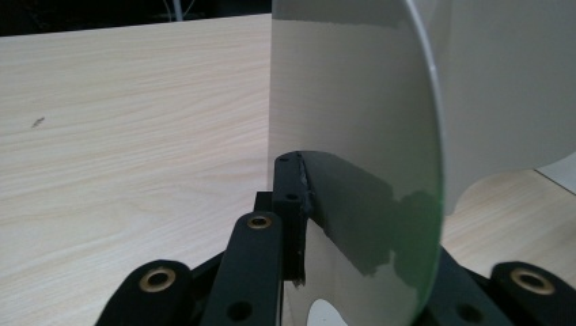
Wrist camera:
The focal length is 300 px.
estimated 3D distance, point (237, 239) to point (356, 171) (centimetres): 3.2
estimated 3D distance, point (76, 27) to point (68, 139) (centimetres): 197.1
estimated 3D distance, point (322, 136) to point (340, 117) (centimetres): 1.2
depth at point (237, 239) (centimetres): 6.9
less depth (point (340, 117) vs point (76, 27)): point (340, 117)
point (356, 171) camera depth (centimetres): 7.0
